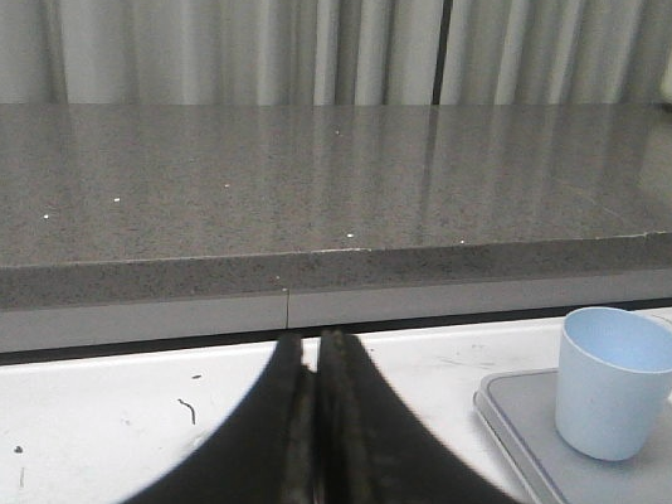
Of the spot at pixel <641, 368> and the spot at pixel <156, 35>, nearest the camera position is the spot at pixel <641, 368>.
The Euclidean distance from the spot at pixel <502, 71> to the spot at pixel <641, 368> measures 89.9 cm.
In this image, the depth of the spot at pixel <502, 71> is roughly 120.4 cm.
